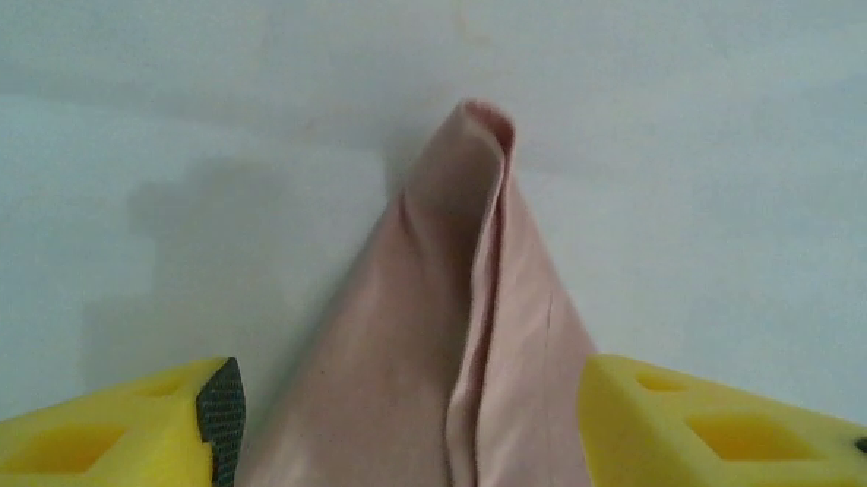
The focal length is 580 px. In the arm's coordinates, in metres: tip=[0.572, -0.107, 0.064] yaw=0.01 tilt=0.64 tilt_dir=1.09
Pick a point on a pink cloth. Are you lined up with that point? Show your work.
Pink cloth: at (426, 410)
Spot straight below the gripper: (356, 346)
Gap right in the image ≈ 0.016 m
Gap up in the image ≈ -0.015 m
Image right, in the arm's axes = (cos(yaw), sin(yaw)) = (cos(0.01), sin(0.01)) = (1.000, 0.010)
Image up, in the arm's axes = (-sin(yaw), cos(yaw)) = (-0.010, 1.000)
Move = gap right * image right + gap up * image up = 0.016 * (1.000, 0.010) + (-0.015) * (-0.010, 1.000) = (0.016, -0.015) m
Target = tip + move = (0.572, -0.107) + (0.016, -0.015) = (0.588, -0.122) m
Length of the move = sqrt(0.016^2 + (-0.015)^2) = 0.022 m
Lined up (within 0.02 m)? 0.022 >= 0.02, so no
